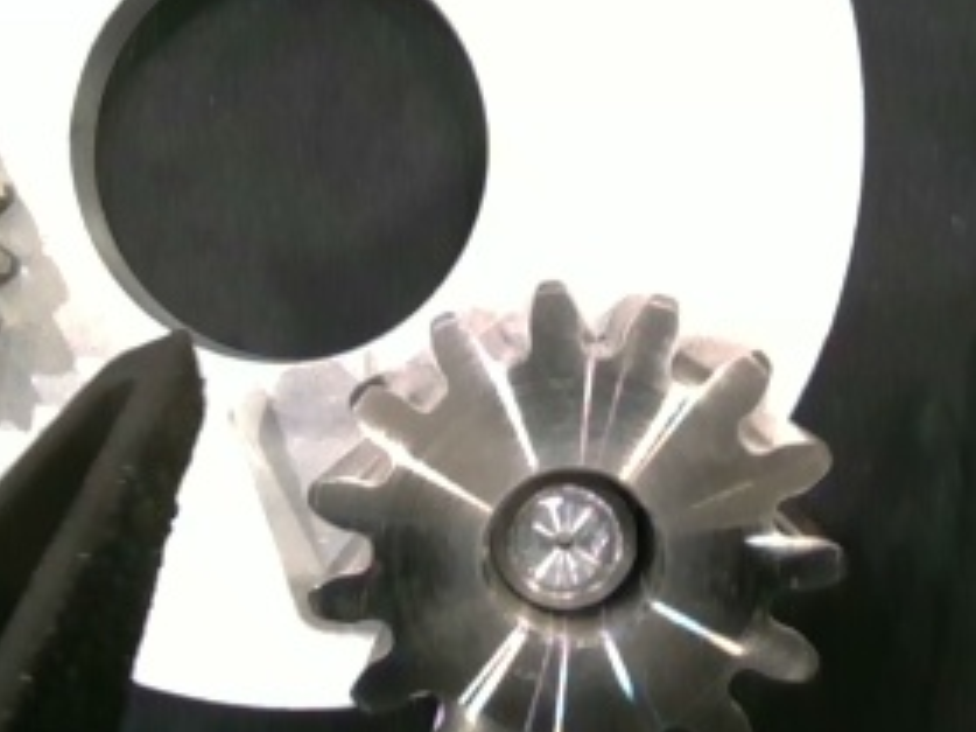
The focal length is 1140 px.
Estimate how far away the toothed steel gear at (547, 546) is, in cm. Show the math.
Physical size ~ 4.4 cm
Endpoints: (372, 546), (830, 546)
Size in pixels = 830 - 372 = 458 px
Distance = focal length * physical size / size in pixels = 1140 * 4.4 / 458 = 11.0 cm
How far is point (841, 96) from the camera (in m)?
0.127
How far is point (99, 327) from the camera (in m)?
0.136
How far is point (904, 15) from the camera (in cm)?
13.4
